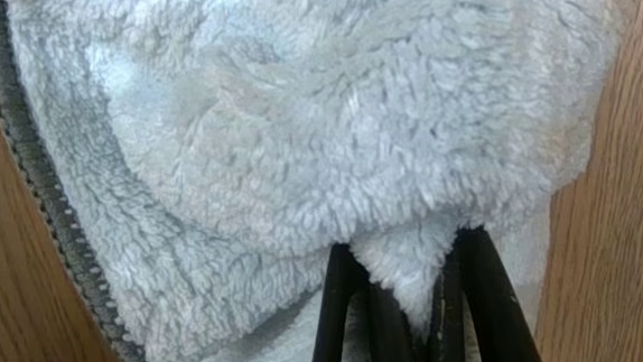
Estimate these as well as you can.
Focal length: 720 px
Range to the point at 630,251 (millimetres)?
446 millimetres
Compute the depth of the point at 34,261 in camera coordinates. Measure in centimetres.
48.8 centimetres
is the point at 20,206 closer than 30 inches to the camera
yes
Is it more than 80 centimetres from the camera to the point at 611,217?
no
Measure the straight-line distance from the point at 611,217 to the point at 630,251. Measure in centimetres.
2.8 centimetres
